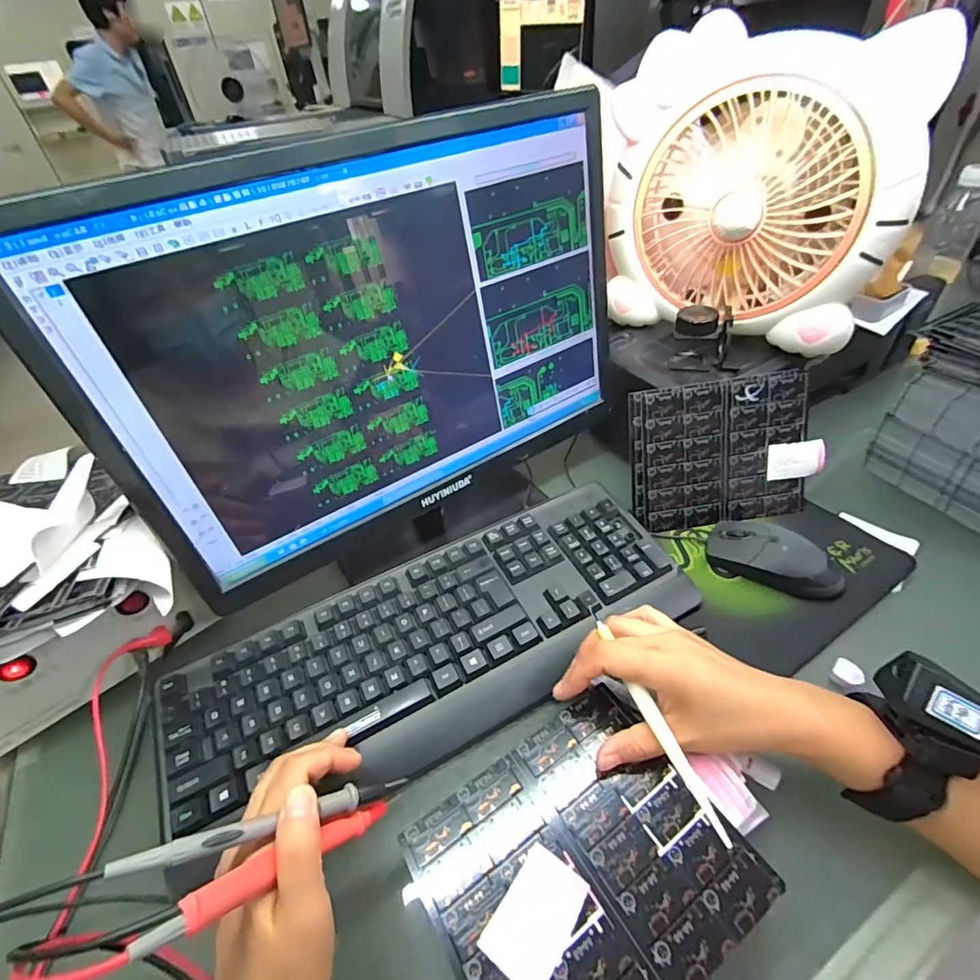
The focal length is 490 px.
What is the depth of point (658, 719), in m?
0.307
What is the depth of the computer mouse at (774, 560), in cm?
46.0
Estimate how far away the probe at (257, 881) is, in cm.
24.3
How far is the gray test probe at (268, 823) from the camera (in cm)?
25.2
